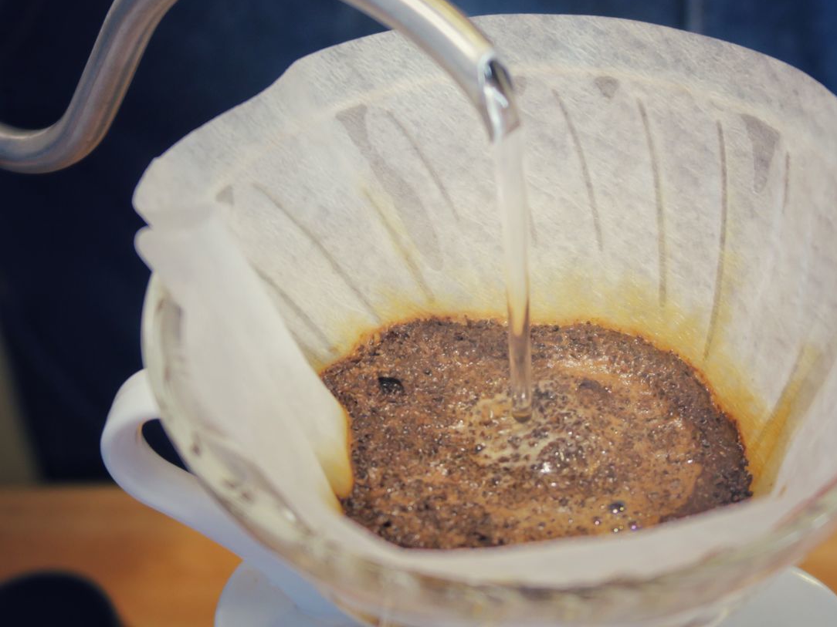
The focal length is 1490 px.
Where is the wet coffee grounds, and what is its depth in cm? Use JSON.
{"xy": [536, 466], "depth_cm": 22.2}
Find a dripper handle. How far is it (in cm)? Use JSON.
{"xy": [187, 493], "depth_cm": 20.4}
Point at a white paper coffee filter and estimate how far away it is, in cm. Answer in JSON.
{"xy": [615, 241], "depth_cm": 24.6}
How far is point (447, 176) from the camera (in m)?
0.25
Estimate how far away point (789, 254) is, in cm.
22.7
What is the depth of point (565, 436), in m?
0.23
